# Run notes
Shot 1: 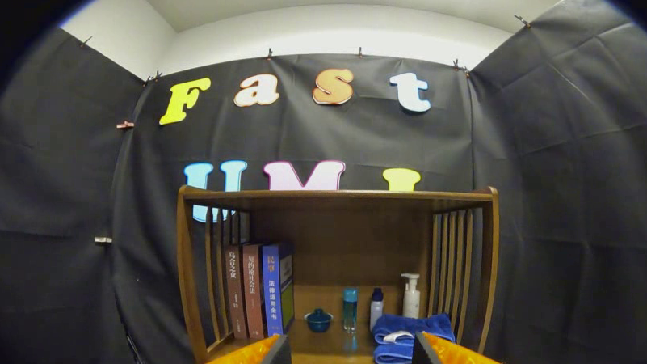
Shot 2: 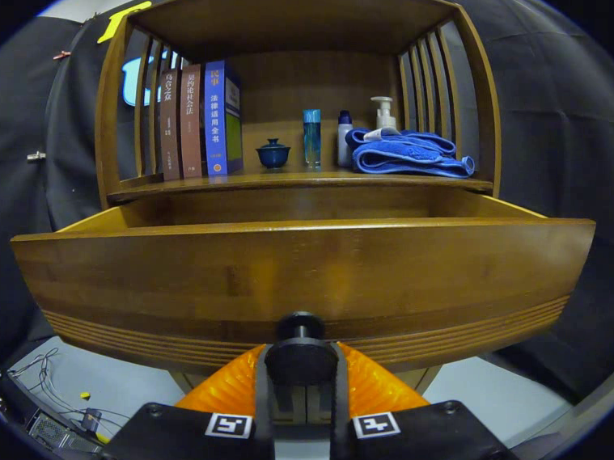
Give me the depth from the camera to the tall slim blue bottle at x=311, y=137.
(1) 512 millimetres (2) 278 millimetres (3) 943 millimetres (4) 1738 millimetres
1

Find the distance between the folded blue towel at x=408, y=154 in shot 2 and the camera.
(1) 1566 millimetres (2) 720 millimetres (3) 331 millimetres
3

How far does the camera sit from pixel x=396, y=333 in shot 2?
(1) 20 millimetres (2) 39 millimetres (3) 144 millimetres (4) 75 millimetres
3

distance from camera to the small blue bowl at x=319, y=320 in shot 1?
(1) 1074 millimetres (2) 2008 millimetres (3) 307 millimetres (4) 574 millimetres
4

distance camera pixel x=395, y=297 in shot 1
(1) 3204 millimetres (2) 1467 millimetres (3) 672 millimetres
3

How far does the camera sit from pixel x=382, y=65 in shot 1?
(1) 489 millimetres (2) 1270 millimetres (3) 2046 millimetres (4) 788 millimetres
2

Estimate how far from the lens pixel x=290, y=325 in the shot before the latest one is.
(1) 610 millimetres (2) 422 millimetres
1

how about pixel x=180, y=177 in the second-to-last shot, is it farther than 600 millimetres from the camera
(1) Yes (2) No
1

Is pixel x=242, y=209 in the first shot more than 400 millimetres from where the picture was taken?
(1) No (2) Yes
2

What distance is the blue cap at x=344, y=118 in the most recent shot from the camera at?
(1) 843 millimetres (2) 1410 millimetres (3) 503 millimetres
3

